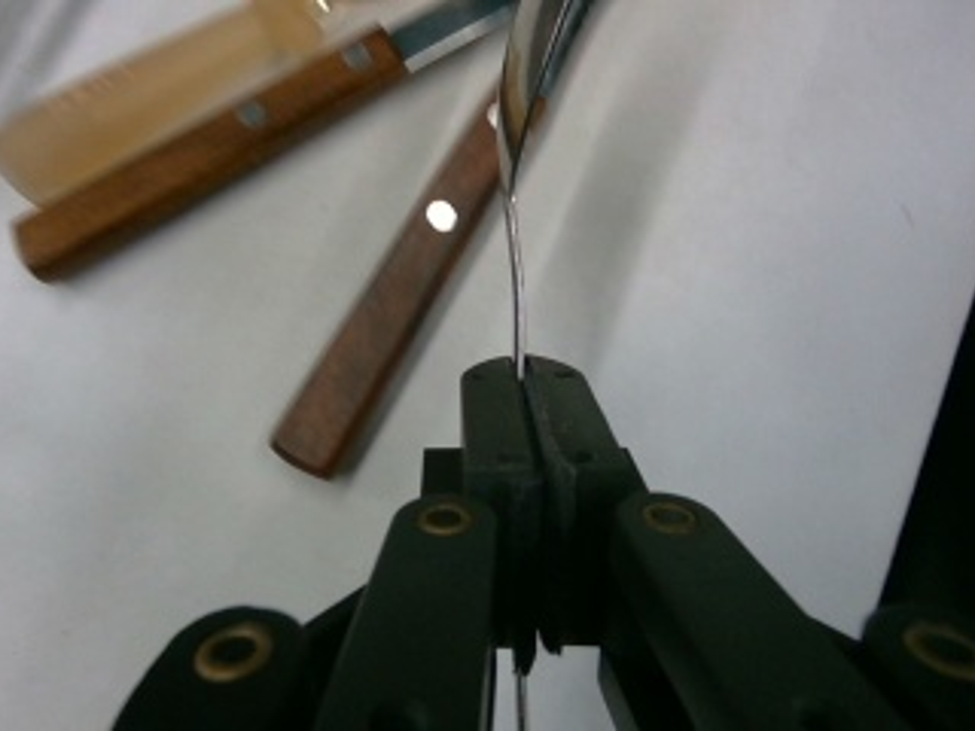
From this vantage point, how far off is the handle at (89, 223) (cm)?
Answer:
about 14.8 cm
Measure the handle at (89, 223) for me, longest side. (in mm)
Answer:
about 95 mm
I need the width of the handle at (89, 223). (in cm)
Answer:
about 1.4 cm
